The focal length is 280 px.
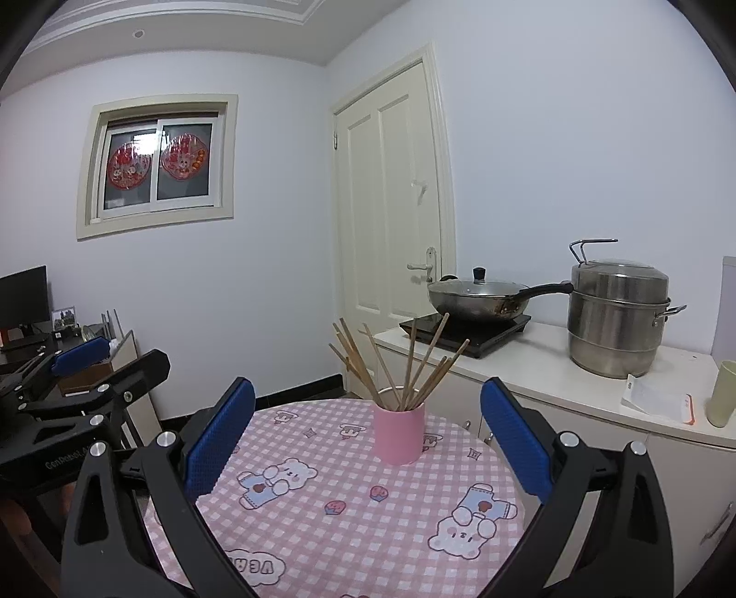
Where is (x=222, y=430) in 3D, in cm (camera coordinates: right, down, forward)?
(-5.0, 4.5, 8.3)

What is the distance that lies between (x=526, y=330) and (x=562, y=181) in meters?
0.512

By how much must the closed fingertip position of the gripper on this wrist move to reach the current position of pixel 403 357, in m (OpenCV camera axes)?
(0.099, 0.117, 0.631)

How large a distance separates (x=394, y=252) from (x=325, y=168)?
0.872 meters

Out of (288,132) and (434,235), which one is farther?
(288,132)

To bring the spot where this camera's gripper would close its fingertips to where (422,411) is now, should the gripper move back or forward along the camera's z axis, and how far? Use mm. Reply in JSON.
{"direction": "forward", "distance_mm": 269}

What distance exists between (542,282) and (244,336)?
1605 millimetres

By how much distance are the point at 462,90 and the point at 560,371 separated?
112.5 cm

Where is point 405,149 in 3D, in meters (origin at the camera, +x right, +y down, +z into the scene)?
(0.195, -0.746, 1.257)

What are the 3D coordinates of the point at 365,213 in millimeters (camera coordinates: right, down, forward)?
(-8, -506, 1598)

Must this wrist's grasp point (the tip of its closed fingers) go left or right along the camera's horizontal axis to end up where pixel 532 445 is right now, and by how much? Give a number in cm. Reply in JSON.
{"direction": "right", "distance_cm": 5.2}

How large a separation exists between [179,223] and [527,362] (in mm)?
1741

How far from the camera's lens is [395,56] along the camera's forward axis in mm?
1151

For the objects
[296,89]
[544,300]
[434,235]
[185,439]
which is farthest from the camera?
[296,89]

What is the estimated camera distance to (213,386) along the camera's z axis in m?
1.546

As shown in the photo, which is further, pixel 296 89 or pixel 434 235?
pixel 296 89

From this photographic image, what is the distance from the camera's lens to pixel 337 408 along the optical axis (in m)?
0.586

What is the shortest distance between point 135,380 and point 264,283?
1675mm

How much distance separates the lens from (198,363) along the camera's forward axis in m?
1.482

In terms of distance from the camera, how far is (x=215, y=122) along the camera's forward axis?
140.6 centimetres

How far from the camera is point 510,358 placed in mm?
623

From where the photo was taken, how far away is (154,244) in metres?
1.263

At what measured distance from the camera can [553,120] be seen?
2.195 feet

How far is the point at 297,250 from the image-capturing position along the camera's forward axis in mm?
1781

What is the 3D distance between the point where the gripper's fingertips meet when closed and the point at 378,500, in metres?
0.311

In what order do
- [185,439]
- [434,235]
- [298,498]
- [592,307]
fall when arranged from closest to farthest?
[185,439] < [298,498] < [592,307] < [434,235]

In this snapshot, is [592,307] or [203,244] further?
[203,244]
